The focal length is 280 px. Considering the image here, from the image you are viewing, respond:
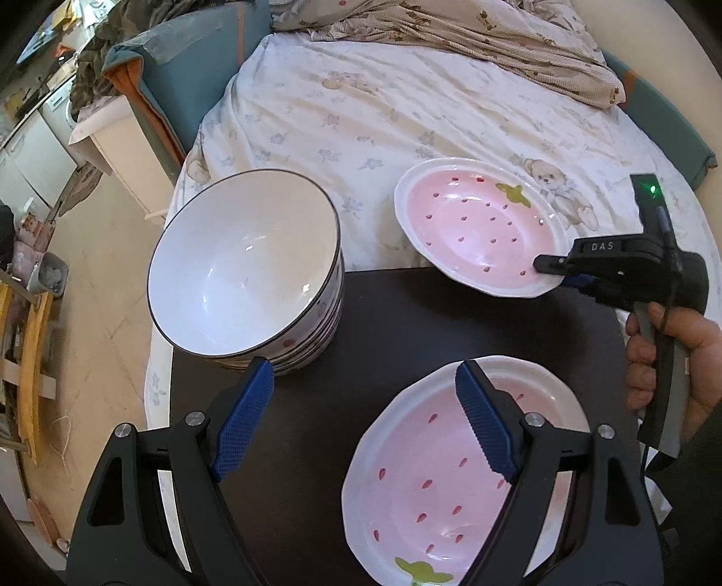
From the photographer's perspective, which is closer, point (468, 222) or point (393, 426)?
point (393, 426)

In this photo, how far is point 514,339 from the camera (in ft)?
0.733

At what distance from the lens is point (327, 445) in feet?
0.606

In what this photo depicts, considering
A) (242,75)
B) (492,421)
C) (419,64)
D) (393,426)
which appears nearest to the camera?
(492,421)

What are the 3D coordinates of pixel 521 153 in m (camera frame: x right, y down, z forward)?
(0.240, -0.205, 0.333)

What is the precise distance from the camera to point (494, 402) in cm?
7.9

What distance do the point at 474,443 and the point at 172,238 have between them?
0.804 feet

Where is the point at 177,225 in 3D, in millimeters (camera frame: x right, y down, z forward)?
(-113, -39, 139)

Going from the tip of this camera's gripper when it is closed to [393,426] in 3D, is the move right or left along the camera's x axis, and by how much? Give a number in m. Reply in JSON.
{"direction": "right", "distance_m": 0.021}

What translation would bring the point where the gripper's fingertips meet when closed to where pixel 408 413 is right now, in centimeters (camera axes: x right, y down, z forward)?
(3.1, 4.8, 4.2)

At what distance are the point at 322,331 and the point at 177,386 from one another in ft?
0.532

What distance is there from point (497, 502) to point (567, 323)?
0.186m

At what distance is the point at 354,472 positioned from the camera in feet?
0.465

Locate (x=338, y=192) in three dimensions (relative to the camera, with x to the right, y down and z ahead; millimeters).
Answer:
(-27, -106, 291)

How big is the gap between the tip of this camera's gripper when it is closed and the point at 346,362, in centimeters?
8.8

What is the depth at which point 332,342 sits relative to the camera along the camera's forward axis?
0.221 meters

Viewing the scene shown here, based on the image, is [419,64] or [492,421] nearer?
[492,421]

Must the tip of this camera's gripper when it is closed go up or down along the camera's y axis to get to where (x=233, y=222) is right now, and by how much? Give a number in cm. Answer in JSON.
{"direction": "up", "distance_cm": 7.7}

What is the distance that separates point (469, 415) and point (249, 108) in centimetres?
47.8

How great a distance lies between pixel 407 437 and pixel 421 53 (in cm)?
84.8

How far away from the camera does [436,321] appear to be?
0.231 meters

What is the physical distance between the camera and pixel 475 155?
0.327 m

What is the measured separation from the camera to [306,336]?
0.136m

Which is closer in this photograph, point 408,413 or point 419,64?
point 408,413

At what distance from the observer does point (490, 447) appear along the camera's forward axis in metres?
0.072

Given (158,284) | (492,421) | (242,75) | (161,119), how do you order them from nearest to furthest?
(492,421)
(158,284)
(161,119)
(242,75)

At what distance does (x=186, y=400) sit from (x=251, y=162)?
11.09 inches
